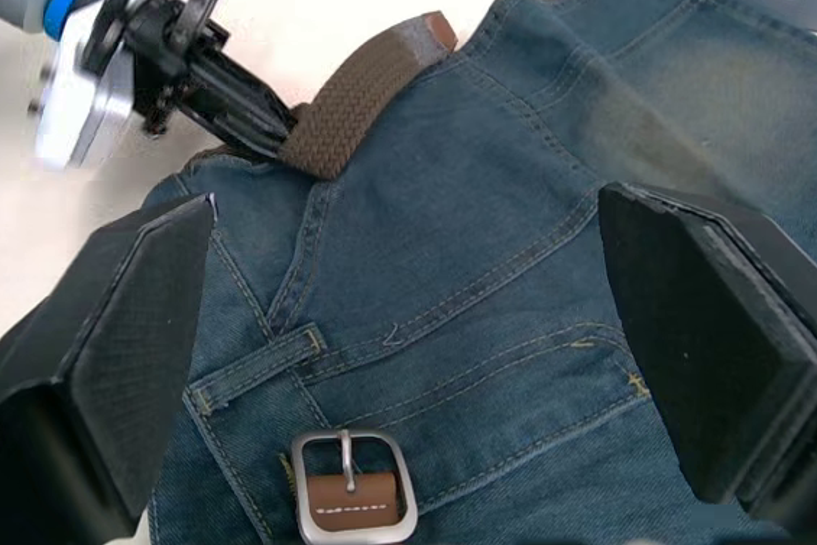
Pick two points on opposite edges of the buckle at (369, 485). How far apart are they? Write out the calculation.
Real size ≈ 3.9 cm
Opposite edges: (297, 493), (410, 482)
Size in the image = √((410 − 297)² + (493 − 482)²) = 114 px
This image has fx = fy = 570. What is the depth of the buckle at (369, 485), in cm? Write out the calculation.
Distance from the camera = focal length × real size / size in the image = 570 × 3.9 / 114 = 19.5 cm
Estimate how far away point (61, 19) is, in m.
0.255
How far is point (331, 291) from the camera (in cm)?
26.6
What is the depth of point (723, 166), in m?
0.312
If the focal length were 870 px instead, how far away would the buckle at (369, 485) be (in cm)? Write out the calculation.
Distance from the camera = focal length × real size / size in the image = 870 × 3.9 / 114 = 29.8 cm
